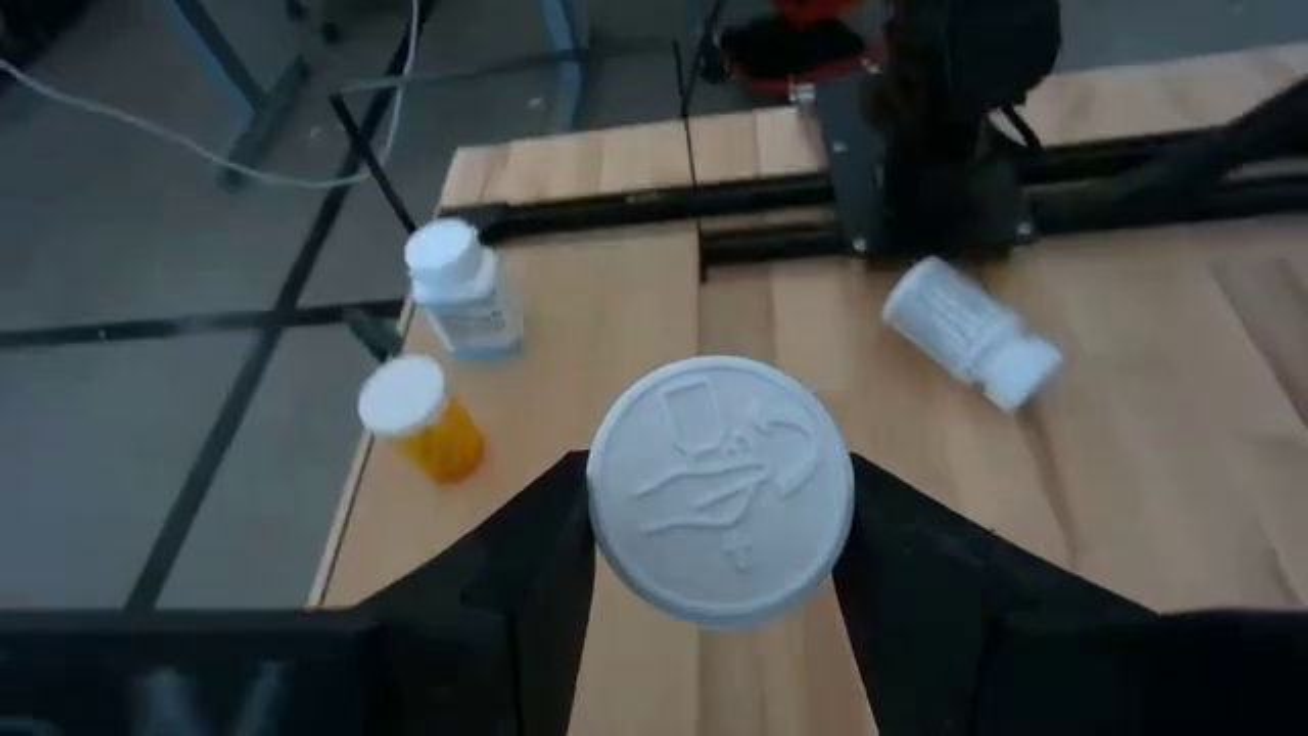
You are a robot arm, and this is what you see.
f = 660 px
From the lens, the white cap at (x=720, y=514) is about 9.0 cm away.
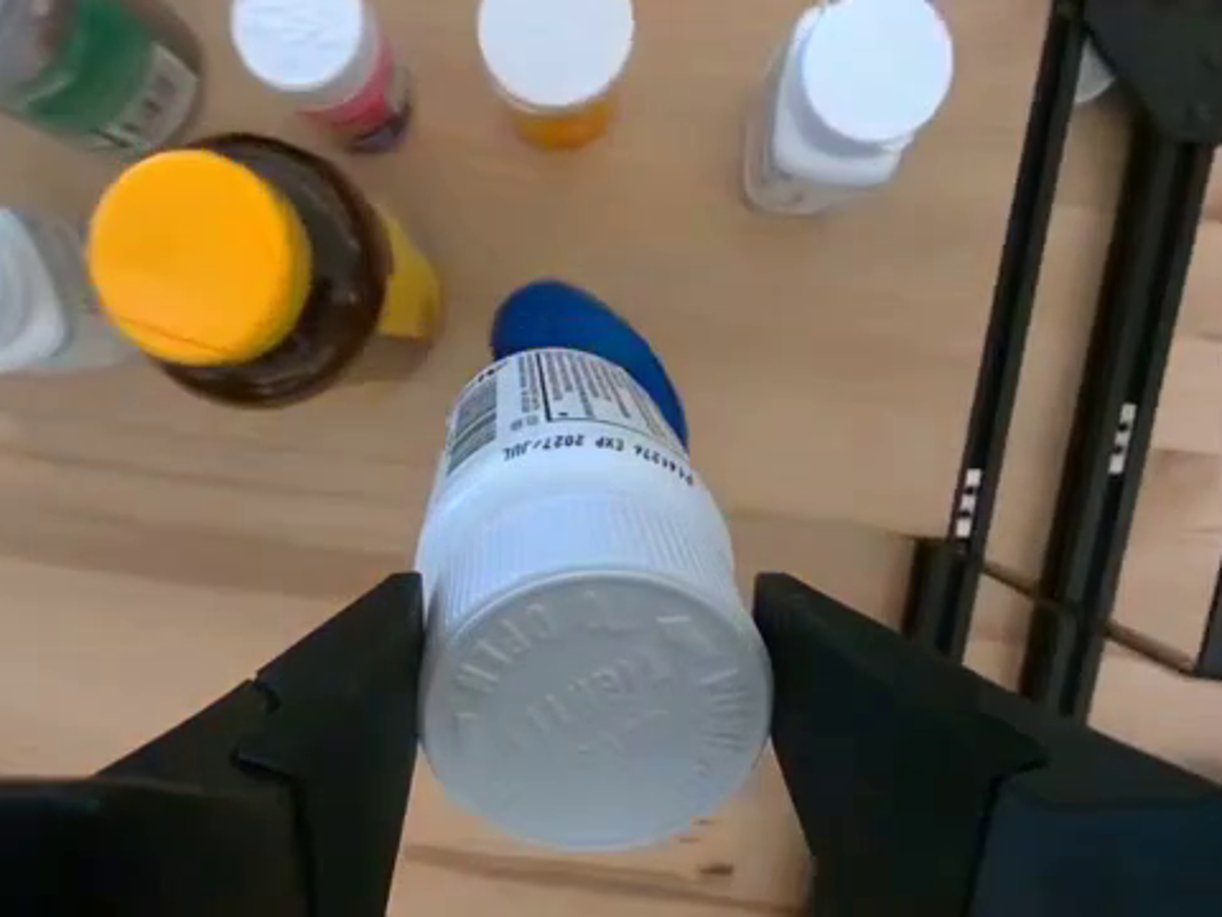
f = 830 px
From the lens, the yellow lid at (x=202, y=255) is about 18.3 cm away.
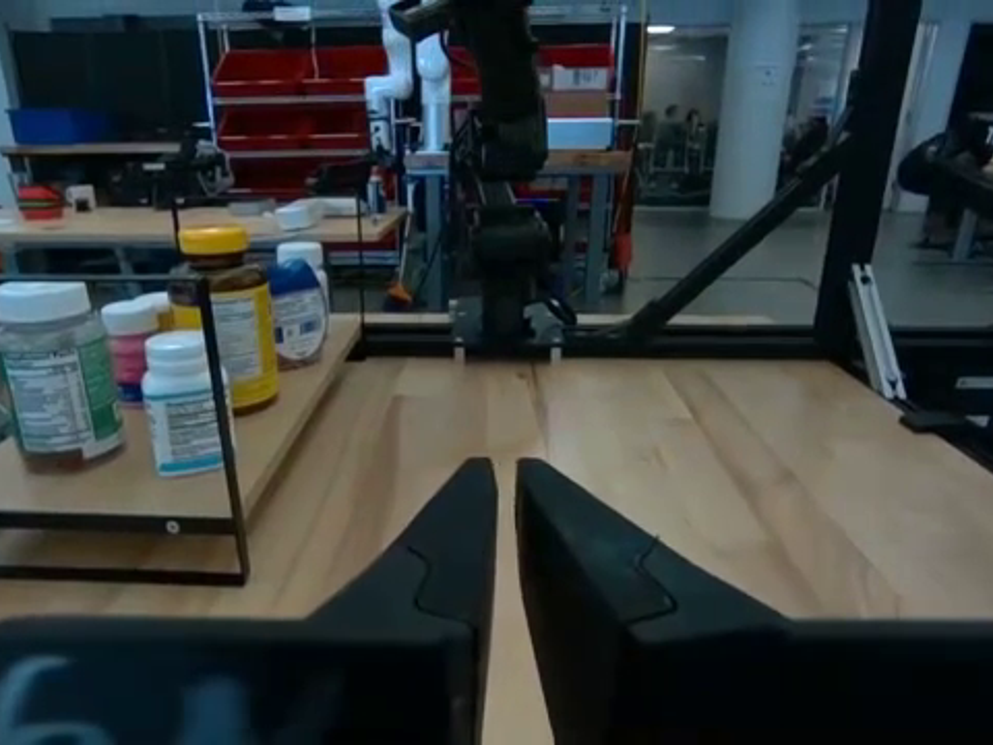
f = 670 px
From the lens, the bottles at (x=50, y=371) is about 39.5 cm away.
